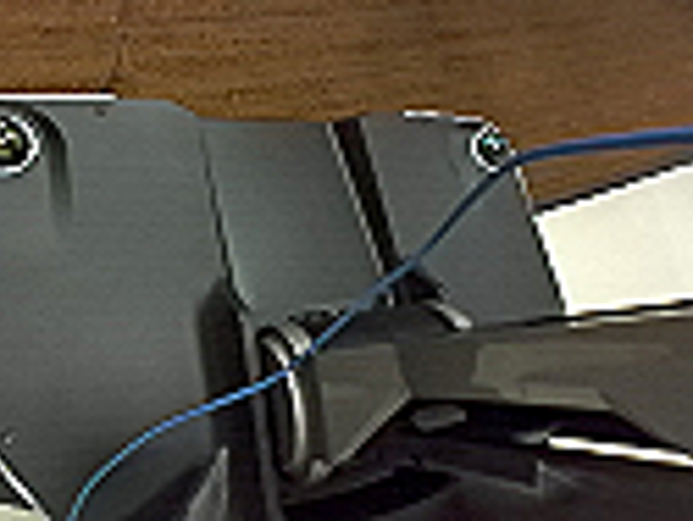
Of the spot at pixel [662, 324] and the spot at pixel [97, 363], which sits deeper in the scene?
(A) the spot at pixel [662, 324]
(B) the spot at pixel [97, 363]
=> (B)
What's the depth of the spot at pixel [58, 263] in this frame?
(A) 39.1 centimetres
(B) 76.7 centimetres
(C) 54.8 centimetres
=> (A)
The spot at pixel [656, 96] vs the spot at pixel [230, 241]: is the first one farther from the camera?
(A) Yes
(B) No
=> (A)
